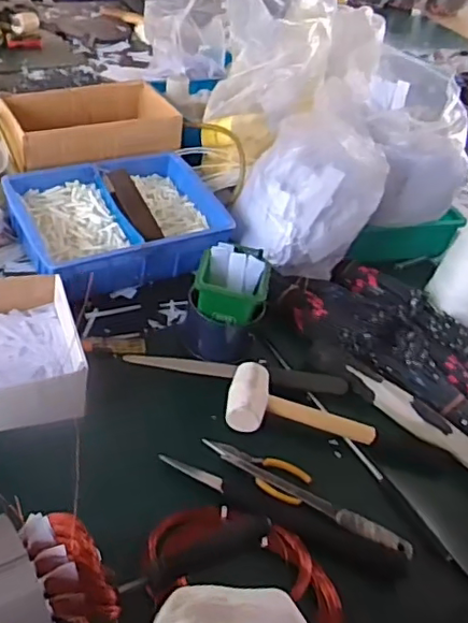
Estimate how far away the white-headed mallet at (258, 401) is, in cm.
74.0
